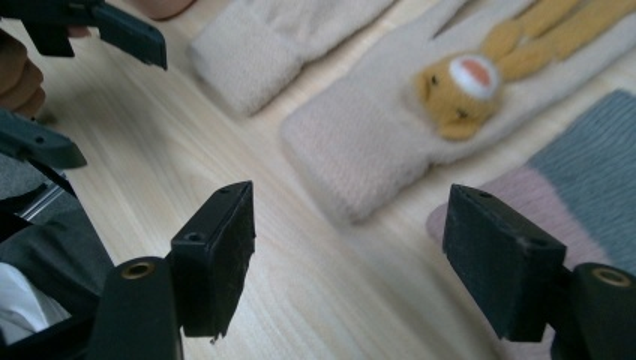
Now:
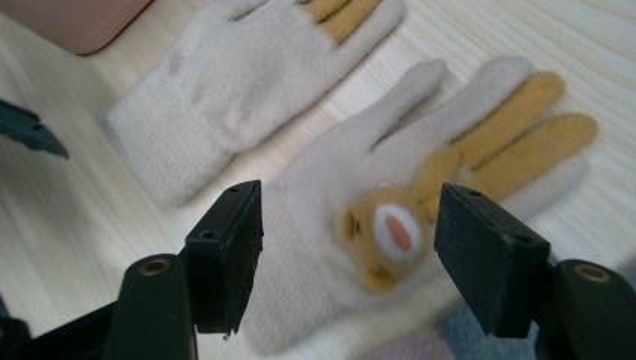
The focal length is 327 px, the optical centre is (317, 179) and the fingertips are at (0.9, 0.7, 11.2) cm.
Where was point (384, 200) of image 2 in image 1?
[456, 55]
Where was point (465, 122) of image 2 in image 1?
[520, 3]
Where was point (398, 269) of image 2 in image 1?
[478, 110]
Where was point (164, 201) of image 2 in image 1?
[242, 105]
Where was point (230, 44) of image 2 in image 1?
out of view
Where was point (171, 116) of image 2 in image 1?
[248, 35]
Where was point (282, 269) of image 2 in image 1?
[362, 134]
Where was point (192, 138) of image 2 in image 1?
[267, 50]
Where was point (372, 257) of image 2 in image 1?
[450, 103]
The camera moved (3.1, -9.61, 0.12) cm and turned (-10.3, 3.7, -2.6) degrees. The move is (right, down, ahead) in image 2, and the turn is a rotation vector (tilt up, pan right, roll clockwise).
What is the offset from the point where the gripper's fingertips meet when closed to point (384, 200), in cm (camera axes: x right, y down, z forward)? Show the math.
Same point in image 1: (456, 55)
Lens distortion: small
Corrected for the turn = (456, 55) rotated by (10.3, -3.7, 2.6) degrees = (450, -7)
Parallax in y = -7 - 200 = -207 px
Pixels from centre = -7 - 179 = -186 px
Depth = (focal length × move down - pixels from centre × move ahead) / parallax = (327 × (-9.61) - (-186) × 0.12) / (-207) = (-3142.47 - (-22.32)) / (-207) = -3120.15 / (-207) = 15.1 cm
Right of the camera = (x - centre x) × depth / focal length = (384 - 317) × 15.1 / 327 = 3.1 cm
Down from the camera = (y - centre y) × depth / focal length = (200 - 179) × 15.1 / 327 = 1.0 cm
Offset = (right, down, depth) - fingertips = (3.1, 1.0, 15.1) - (0.9, 0.7, 11.2) = (2.2, 0.3, 3.9) cm
Between the fingers? no
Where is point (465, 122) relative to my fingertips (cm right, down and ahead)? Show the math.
Same point in image 1: (520, 3)
Lens distortion: small
Corrected for the turn = (520, 3) rotated by (10.3, -3.7, 2.6) degrees = (523, -62)
Parallax in y = -62 - 122 = -184 px
Pixels from centre = -62 - 179 = -241 px
Depth = (focal length × move down - pixels from centre × move ahead) / parallax = (327 × (-9.61) - (-241) × 0.12) / (-184) = (-3142.47 - (-28.92)) / (-184) = -3113.55 / (-184) = 16.9 cm
Right of the camera = (x - centre x) × depth / focal length = (465 - 317) × 16.9 / 327 = 7.6 cm
Down from the camera = (y - centre y) × depth / focal length = (122 - 179) × 16.9 / 327 = -2.9 cm
Offset = (right, down, depth) - fingertips = (7.6, -2.9, 16.9) - (0.9, 0.7, 11.2) = (6.7, -3.6, 5.7) cm
Between the fingers? no
